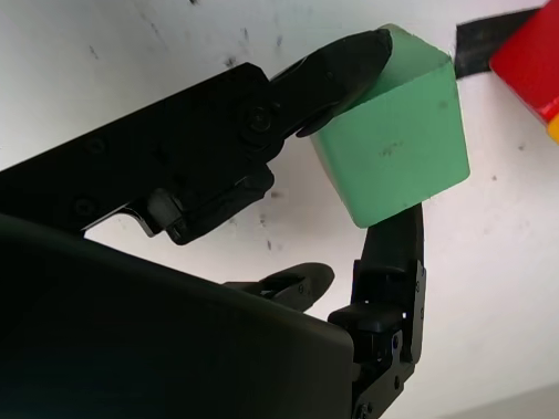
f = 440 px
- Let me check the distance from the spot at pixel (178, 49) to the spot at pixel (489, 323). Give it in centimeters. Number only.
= 38.2
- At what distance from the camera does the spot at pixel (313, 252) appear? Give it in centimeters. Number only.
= 29.0
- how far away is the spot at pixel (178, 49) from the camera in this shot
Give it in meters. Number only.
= 0.181
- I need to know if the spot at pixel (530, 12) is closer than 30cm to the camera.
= Yes
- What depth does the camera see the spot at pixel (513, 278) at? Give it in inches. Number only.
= 14.1
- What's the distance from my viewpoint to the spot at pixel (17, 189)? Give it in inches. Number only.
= 2.7
